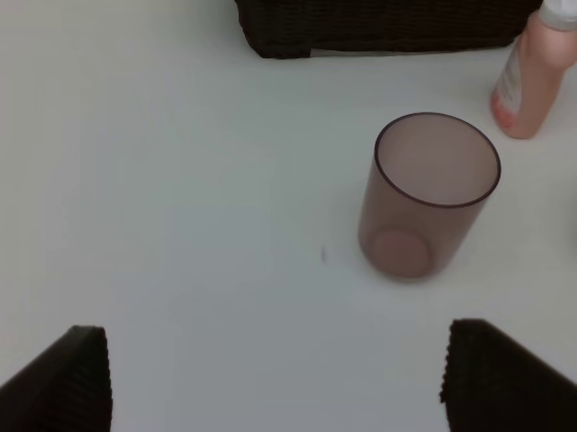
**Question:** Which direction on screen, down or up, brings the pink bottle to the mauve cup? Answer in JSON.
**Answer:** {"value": "down"}

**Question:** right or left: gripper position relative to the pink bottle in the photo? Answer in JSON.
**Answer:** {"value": "left"}

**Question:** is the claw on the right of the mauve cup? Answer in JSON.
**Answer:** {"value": false}

